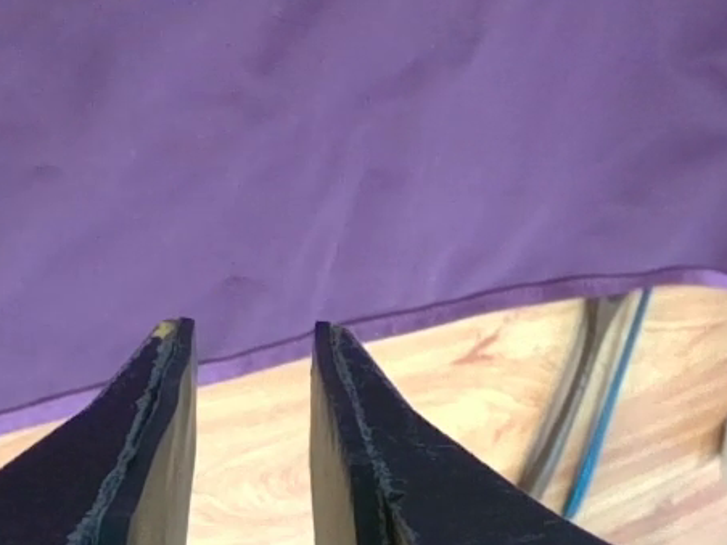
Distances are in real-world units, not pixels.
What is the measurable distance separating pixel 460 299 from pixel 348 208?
0.077 meters

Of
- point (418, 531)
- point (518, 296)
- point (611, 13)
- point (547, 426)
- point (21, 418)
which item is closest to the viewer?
point (418, 531)

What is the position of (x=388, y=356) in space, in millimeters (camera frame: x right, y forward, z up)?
(7, 358, -28)

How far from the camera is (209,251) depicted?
282 mm

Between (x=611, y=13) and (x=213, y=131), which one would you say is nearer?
(x=213, y=131)

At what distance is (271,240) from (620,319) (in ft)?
0.669

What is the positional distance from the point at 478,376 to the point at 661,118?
4.66 inches

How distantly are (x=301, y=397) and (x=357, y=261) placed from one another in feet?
0.159

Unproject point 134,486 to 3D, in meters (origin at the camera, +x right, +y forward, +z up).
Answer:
(-0.019, 0.087, -0.018)

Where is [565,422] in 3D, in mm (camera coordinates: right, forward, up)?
(83, 453, -62)

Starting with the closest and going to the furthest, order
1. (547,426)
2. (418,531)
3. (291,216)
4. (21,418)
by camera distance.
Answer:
(418,531)
(21,418)
(291,216)
(547,426)

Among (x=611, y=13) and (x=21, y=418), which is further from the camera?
(x=611, y=13)

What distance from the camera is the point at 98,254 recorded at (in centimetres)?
25.7

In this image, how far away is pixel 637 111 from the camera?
39.2cm

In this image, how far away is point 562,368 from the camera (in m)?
0.446

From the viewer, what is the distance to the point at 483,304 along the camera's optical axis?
15.12 inches

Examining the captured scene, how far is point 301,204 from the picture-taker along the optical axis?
29.8 centimetres

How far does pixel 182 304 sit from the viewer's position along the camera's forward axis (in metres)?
0.284

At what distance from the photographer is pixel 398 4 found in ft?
0.947

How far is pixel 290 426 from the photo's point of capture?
340 mm

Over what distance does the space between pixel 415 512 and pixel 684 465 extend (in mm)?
531

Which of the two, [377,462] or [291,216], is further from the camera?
[291,216]

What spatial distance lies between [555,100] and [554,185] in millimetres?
35
